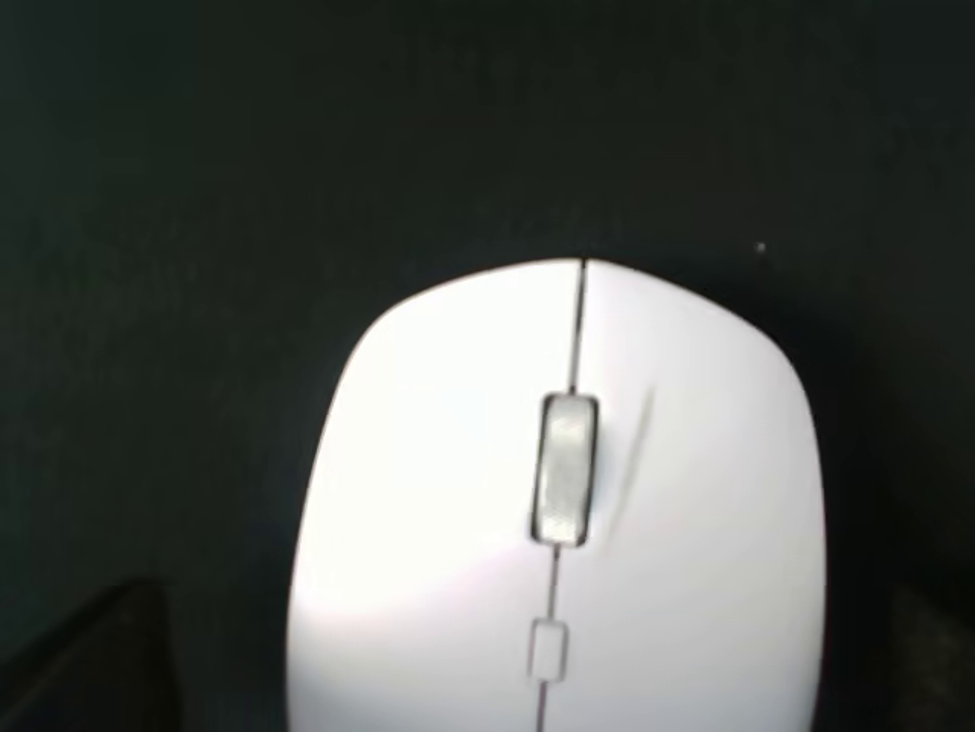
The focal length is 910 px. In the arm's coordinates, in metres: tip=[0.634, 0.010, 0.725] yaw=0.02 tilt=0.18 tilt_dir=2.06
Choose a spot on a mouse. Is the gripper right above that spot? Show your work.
Mouse: pixel (608, 504)
Going straight down, the gripper lands at: (519, 607)
Error right in the picture ≈ 0.010 m
Error up in the picture ≈ 0.016 m
Picture right, in the arm's axes = (cos(yaw), sin(yaw)) = (cos(0.02), sin(0.02)) = (1.000, 0.020)
Picture up, in the arm's axes = (-sin(yaw), cos(yaw)) = (-0.020, 1.000)
Move = error right × picture right + error up × picture up = 0.010 × (1.000, 0.020) + 0.016 × (-0.020, 1.000) = (0.010, 0.016) m
Goal = tip + move = (0.634, 0.010) + (0.010, 0.016) = (0.644, 0.026) m
Length of the move = √(0.010² + 0.016²) = 0.019 m
Lined up (within 0.02 m)? 0.019 < 0.02, so yes
